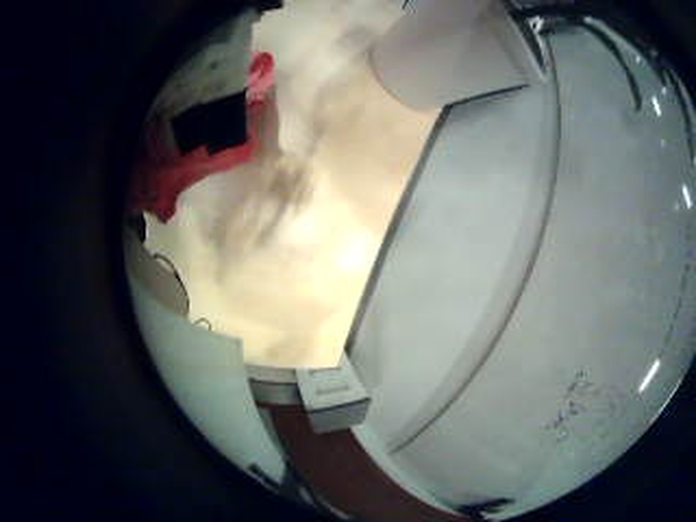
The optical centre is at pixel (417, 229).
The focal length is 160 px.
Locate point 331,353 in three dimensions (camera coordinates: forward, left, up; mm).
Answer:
(258, 176, -254)

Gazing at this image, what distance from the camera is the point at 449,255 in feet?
2.247

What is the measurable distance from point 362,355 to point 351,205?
111.6 centimetres

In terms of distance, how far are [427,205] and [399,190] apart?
0.595 meters

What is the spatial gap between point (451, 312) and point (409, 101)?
2.222 feet

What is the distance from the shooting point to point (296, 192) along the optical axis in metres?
0.178

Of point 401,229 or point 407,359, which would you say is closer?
point 407,359

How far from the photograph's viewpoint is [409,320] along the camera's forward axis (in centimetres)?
71.9

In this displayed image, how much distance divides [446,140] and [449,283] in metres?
0.841

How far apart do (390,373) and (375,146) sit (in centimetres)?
101.0

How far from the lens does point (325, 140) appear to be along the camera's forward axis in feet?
0.598

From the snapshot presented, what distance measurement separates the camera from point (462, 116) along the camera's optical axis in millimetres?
913

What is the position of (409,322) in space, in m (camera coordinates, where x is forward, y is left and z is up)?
(0.715, 0.036, -0.446)

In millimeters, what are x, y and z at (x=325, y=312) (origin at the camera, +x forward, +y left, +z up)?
(237, 157, -140)

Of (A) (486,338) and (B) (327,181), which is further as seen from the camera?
(A) (486,338)

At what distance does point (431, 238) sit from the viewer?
77.5 cm

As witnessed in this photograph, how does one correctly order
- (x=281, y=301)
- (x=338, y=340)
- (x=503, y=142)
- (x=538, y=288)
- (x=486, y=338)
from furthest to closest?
(x=503, y=142) > (x=486, y=338) > (x=538, y=288) > (x=338, y=340) > (x=281, y=301)

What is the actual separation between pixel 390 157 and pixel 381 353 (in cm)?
98.2

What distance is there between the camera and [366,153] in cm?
22.3

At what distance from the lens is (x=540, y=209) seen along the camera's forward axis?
483 millimetres

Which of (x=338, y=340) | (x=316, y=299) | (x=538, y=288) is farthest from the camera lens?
(x=538, y=288)

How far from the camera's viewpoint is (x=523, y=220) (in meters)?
0.518

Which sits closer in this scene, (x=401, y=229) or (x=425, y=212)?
(x=425, y=212)
